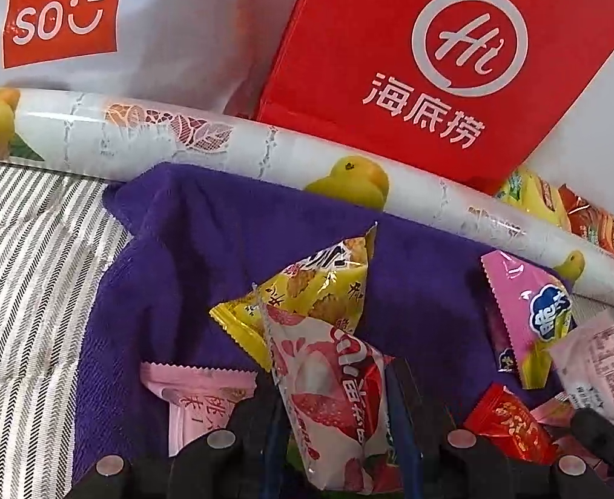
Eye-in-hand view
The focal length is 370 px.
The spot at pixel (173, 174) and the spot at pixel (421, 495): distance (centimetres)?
Approx. 18.4 centimetres.

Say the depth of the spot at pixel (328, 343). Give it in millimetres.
Approx. 107 millimetres.

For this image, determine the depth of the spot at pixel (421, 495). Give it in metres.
Approx. 0.059 metres.

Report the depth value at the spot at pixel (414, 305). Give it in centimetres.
Approx. 24.3 centimetres.

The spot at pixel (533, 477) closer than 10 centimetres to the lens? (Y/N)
Y.

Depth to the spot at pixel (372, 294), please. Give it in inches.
Approx. 9.3 inches.

